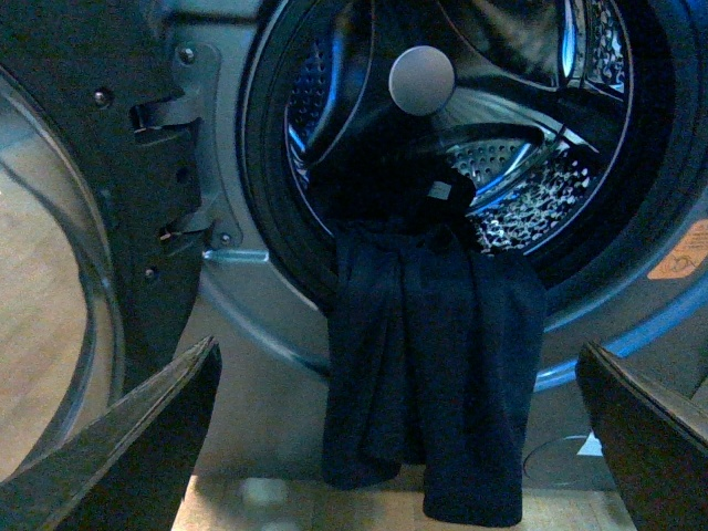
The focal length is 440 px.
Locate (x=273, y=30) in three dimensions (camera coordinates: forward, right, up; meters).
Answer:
(0.280, -0.051, 0.154)

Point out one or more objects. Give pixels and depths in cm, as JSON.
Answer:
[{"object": "clothes", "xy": [430, 376], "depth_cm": 39.7}, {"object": "open door", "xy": [66, 222], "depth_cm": 21.2}, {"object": "floor", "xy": [277, 505], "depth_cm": 53.5}]

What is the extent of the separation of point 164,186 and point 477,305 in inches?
10.88

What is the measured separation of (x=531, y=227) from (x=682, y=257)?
342 mm

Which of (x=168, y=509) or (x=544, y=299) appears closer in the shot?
(x=168, y=509)

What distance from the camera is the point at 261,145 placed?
32.6 cm

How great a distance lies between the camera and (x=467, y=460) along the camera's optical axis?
0.400 m

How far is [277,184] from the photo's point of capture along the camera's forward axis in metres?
0.353

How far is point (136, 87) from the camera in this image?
0.792 feet

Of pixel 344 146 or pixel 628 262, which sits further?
pixel 344 146

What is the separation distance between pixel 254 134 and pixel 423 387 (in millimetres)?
257

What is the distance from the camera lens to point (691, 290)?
15.11 inches

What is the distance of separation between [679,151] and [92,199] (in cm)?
39.7

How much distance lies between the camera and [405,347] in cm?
40.4

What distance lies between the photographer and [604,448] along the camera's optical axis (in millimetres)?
88

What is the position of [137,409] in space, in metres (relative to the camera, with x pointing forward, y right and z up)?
(0.072, -0.036, -0.023)

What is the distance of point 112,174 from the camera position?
237mm

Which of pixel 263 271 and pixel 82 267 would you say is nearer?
pixel 82 267
